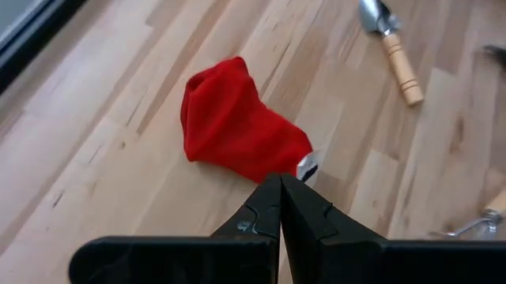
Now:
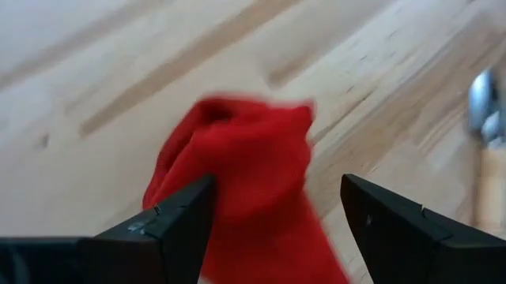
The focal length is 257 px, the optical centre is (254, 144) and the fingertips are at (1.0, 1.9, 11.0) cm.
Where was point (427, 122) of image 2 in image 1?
[336, 43]
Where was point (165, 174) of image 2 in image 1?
[186, 125]
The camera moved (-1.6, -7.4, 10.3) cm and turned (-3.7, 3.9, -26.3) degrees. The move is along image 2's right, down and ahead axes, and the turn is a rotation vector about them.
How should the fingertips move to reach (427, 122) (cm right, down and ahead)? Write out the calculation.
In image 1: (336, 43)
Lens distortion: small
Corrected for the turn = (336, 43) rotated by (3.7, -3.9, 26.3) degrees = (359, 70)
Shift in x = 359 - 427 = -68 px
Pixels from centre = 359 - 254 = 105 px
Depth = (focal length * move right - pixels from centre * move ahead) / shift = (257 * (-1.6) - 105 * 10.3) / (-68) = (-411.2 - 1081.5) / (-68) = -1492.7 / (-68) = 22.0 cm
Right of the camera ~ 15.0 cm
Down from the camera ~ -1.9 cm
From the fingertips = (right, down, depth) - fingertips = (15.0, -1.9, 22.0) - (1.0, 1.9, 11.0) = (14.0, -3.8, 11.0) cm
Is that point where the fingertips would close? no
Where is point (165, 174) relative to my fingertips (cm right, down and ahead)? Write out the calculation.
In image 1: (186, 125)
Lens distortion: small
Corrected for the turn = (186, 125) rotated by (3.7, -3.9, 26.3) degrees = (187, 75)
Shift in y = 75 - 174 = -99 px
Pixels from centre = 75 - 144 = -69 px
Depth = (focal length * move down - pixels from centre * move ahead) / shift = (257 * (-7.4) - (-69) * 10.3) / (-99) = (-1901.8 - (-710.7)) / (-99) = -1191.1 / (-99) = 12.0 cm
Right of the camera = (x - centre x) * depth / focal length = (165 - 254) * 12.0 / 257 = -4.2 cm
Down from the camera = (y - centre y) * depth / focal length = (174 - 144) * 12.0 / 257 = 1.4 cm
From the fingertips = (right, down, depth) - fingertips = (-4.2, 1.4, 12.0) - (1.0, 1.9, 11.0) = (-5.2, -0.5, 1.0) cm
Is that point where the fingertips would close? no
